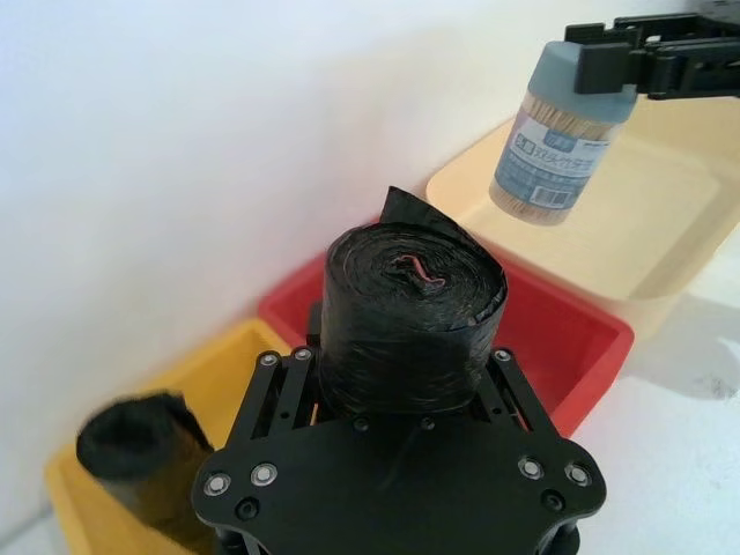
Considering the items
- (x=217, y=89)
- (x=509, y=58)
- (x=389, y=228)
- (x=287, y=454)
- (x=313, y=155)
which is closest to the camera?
(x=287, y=454)

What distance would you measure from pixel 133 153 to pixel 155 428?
16.6cm

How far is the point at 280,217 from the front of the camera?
0.380 meters

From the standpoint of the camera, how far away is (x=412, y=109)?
44.4 centimetres

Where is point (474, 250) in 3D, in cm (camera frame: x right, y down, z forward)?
(3.2, -0.9, 13.9)

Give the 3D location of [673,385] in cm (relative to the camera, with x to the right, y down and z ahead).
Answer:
(26.0, 9.1, 38.5)

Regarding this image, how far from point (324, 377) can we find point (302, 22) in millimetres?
286

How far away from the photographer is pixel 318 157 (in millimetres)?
385

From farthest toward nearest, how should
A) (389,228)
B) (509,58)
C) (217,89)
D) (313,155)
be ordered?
(509,58)
(313,155)
(217,89)
(389,228)

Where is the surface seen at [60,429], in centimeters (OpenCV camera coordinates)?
(-21.1, 10.3, 30.8)

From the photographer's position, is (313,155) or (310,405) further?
(313,155)

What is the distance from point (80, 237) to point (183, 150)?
0.083m

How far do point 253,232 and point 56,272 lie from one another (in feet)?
0.455

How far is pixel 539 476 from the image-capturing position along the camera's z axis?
0.108m

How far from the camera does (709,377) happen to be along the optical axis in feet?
1.279

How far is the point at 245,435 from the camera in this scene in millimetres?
128

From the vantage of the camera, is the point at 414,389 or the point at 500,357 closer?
the point at 414,389

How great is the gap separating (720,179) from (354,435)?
0.613 metres

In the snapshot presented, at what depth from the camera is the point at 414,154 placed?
0.474 metres

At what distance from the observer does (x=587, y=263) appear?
0.481m

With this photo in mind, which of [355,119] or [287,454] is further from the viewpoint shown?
[355,119]

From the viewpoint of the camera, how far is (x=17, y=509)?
30.7cm

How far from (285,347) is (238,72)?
0.667ft
